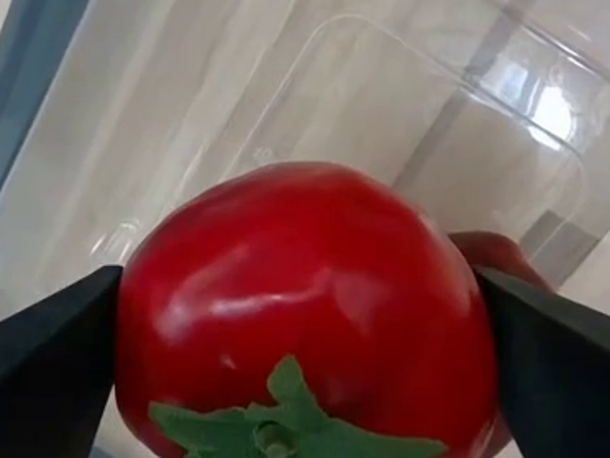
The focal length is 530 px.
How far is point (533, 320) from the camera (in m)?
0.08
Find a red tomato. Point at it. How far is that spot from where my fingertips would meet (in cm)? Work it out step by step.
Where the fingertips would meet: at (298, 288), depth ≈ 11.0 cm
Red tomato: at (297, 266), depth ≈ 7.8 cm
Forward = object depth - fingertip depth = 7.8 - 11.0 = -3.2 cm
Right of the fingertips ≈ -0.3 cm
Down from the fingertips ≈ -0.9 cm
Distance = sqrt(forward^2 + right^2 + down^2) = sqrt((-3.2)^2 + (-0.3)^2 + (-0.9)^2) = 3.3 cm
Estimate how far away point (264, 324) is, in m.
0.08
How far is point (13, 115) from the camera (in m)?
0.22
